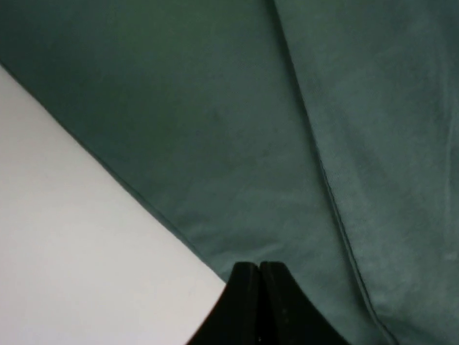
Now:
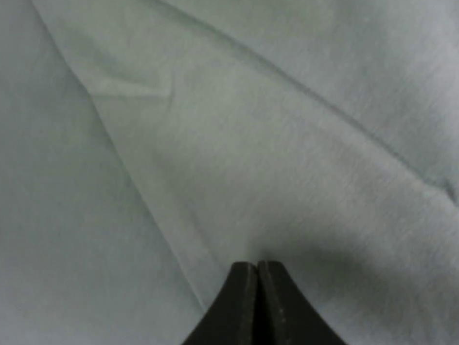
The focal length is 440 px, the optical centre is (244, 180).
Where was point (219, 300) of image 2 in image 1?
on the gripper
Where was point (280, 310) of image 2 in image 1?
on the gripper
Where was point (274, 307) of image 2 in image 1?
on the gripper
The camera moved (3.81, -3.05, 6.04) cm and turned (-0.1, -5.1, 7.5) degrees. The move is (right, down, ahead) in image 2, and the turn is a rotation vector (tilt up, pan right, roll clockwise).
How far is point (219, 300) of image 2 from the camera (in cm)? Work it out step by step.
Match in image 1: it moves with the camera, so can't triangulate
Estimated depth ≈ 9.3 cm
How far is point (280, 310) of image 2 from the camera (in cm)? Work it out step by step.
Match in image 1: it moves with the camera, so can't triangulate
Estimated depth ≈ 8.8 cm
